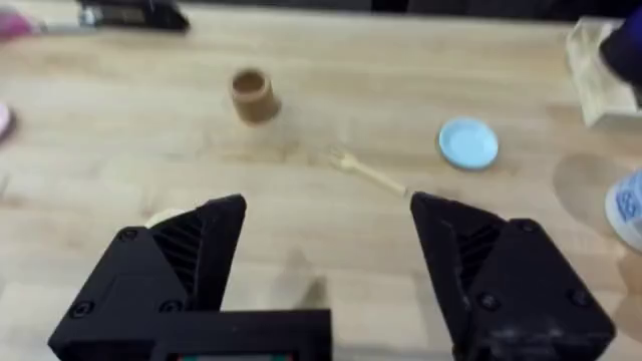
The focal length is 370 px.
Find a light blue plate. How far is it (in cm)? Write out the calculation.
Position in the image: (468, 142)
Edge pixels: (436, 143), (498, 143)
Apparent span = 498 - 436 = 62 px
Actual span ≈ 8.5 cm
Depth = focal length · actual span / apparent span = 370 · 8.5 / 62 = 50.7 cm
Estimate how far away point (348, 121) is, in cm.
53.5
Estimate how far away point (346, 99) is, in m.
0.555
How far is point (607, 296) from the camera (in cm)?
42.2
